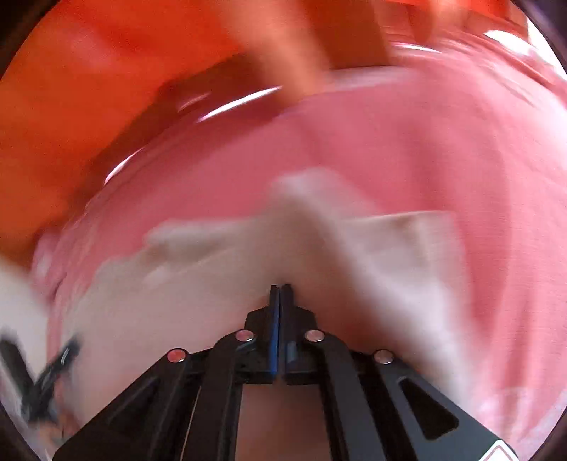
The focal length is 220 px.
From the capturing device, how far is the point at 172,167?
258 millimetres

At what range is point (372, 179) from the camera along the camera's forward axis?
0.469 feet

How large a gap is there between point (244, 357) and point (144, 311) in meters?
0.136

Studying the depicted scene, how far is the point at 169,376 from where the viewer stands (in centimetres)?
5.6

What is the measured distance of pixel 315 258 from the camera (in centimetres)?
11.5

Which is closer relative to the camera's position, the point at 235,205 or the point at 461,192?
the point at 461,192

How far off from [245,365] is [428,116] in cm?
22.9

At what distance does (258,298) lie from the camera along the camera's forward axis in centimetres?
12.1

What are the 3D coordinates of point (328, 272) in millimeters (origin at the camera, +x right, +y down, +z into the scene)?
(21, 17, 108)

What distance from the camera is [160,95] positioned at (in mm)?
252

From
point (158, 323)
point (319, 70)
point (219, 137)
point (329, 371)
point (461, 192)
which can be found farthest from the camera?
point (219, 137)

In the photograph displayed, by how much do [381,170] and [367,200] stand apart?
0.029 m

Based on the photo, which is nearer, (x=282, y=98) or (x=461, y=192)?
(x=461, y=192)

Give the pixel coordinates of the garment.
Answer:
(354, 255)

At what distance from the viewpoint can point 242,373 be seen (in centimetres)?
6.6

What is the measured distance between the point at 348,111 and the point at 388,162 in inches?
3.12

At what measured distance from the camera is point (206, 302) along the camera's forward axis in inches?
5.25

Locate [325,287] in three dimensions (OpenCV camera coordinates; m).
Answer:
(0.019, 0.024, 0.106)
